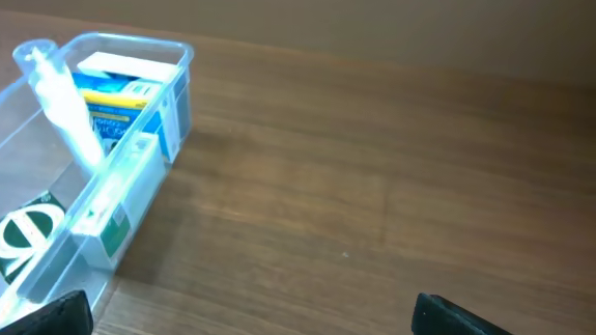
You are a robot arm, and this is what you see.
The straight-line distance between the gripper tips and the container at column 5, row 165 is 33.0 centimeters.
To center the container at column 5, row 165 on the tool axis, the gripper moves 24.2 centimeters left and 4.2 centimeters down.
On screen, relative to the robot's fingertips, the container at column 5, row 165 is higher.
